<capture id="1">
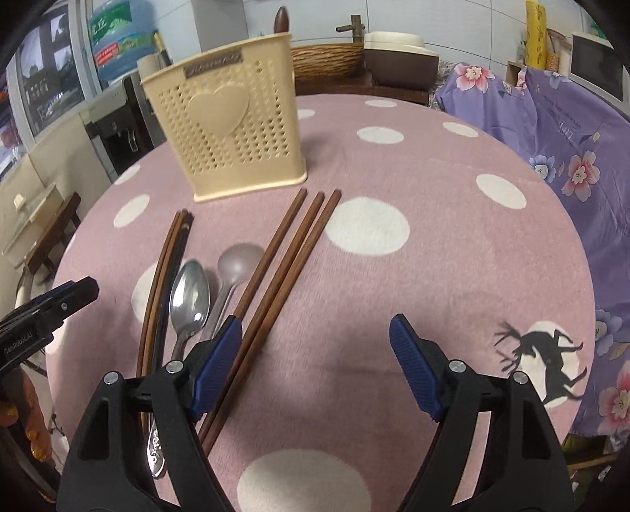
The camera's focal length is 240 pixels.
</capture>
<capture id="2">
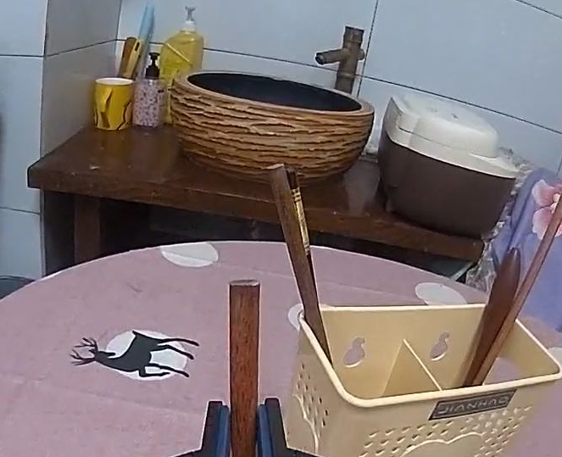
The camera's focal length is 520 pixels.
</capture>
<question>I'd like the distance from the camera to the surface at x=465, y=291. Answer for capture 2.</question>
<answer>668 mm</answer>
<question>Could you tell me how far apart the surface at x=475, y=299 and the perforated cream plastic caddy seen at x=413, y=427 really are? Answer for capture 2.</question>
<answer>470 mm</answer>
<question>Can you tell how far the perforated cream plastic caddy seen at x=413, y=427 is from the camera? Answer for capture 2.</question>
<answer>224 mm</answer>
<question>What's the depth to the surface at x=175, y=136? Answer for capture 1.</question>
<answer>187 mm</answer>
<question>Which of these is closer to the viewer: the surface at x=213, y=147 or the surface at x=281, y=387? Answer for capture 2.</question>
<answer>The surface at x=281, y=387</answer>
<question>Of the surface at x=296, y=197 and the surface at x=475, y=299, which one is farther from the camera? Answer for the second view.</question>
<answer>The surface at x=475, y=299</answer>
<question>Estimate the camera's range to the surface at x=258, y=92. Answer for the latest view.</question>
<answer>1116 mm</answer>
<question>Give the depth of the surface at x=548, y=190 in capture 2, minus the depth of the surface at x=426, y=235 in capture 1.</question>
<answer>688 mm</answer>
